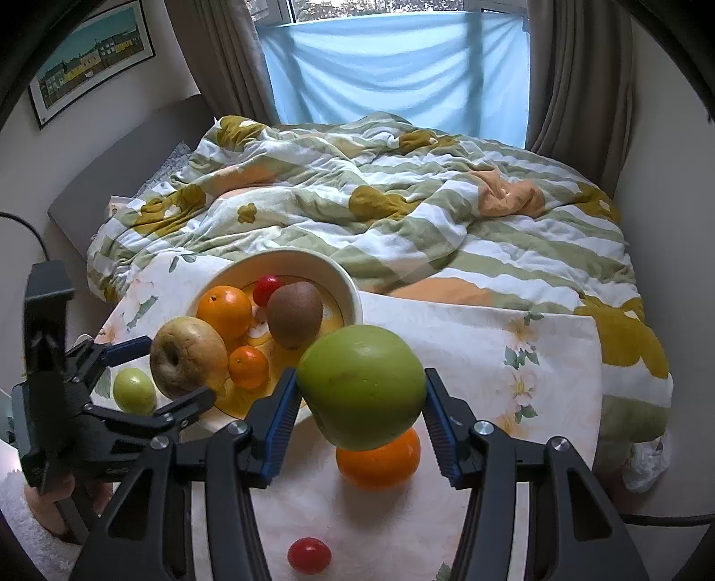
Let me know whether the green apple @ (361, 380) exceeds 0.02 m in width.

Yes.

What's the depth of the green apple @ (361, 380) in this frame? Answer in a sentence.

The camera is 0.088 m from the green apple @ (361, 380).

